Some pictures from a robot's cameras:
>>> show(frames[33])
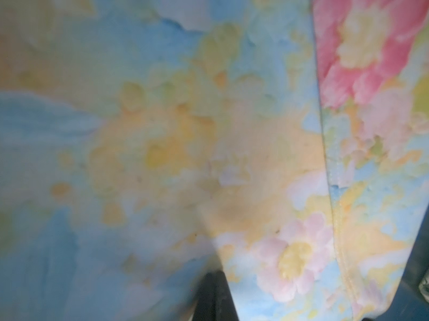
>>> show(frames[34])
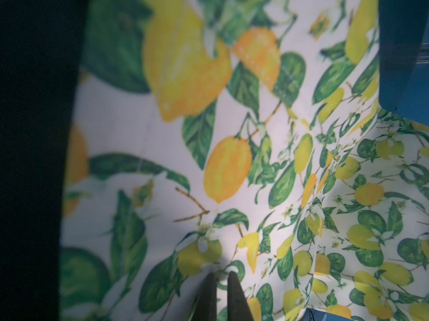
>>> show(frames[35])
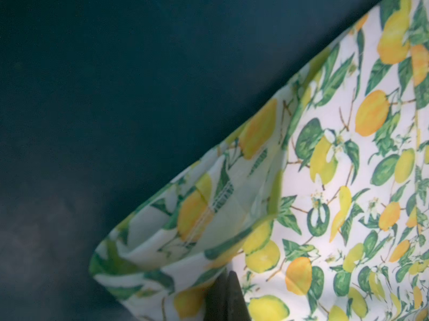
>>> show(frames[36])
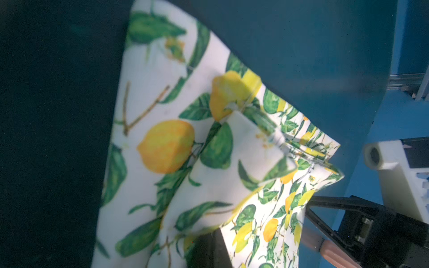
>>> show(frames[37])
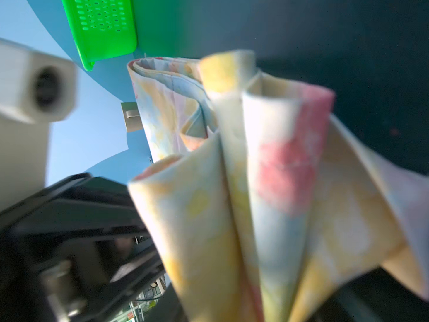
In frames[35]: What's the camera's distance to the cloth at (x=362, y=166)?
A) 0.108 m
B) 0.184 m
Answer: A
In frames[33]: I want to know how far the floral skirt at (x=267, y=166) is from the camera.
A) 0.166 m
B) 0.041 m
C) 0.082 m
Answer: C
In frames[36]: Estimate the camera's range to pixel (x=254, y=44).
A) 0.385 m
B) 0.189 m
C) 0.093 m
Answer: C
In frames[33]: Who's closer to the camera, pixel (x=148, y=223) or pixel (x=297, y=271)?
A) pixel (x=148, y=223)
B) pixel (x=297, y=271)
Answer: A
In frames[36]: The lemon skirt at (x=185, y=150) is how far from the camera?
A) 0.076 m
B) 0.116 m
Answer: A
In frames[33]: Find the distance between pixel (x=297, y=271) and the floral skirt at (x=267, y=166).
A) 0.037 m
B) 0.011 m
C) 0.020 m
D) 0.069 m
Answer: D
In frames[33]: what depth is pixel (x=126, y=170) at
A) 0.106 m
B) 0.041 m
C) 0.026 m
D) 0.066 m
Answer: D
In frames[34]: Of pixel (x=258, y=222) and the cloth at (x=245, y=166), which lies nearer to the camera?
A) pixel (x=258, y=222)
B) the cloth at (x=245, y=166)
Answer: B
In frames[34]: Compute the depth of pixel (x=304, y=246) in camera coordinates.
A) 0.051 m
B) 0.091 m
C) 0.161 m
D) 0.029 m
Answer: C
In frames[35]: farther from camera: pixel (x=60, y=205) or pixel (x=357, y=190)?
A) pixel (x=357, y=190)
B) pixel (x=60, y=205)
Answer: A
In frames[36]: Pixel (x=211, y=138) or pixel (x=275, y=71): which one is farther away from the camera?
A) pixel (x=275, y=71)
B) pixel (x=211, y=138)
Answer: A
